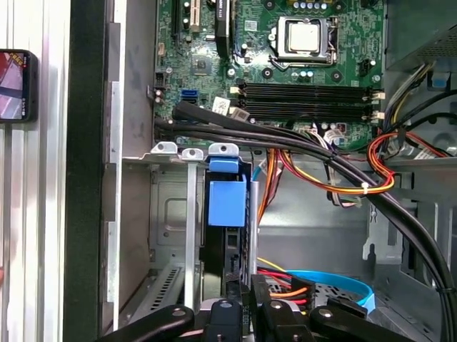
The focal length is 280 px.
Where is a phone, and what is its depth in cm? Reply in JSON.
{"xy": [18, 63], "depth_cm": 30.4}
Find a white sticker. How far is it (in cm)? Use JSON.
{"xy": [221, 105], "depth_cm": 23.4}
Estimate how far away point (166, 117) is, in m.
0.30
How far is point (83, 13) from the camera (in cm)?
14.5
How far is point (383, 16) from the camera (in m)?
0.31
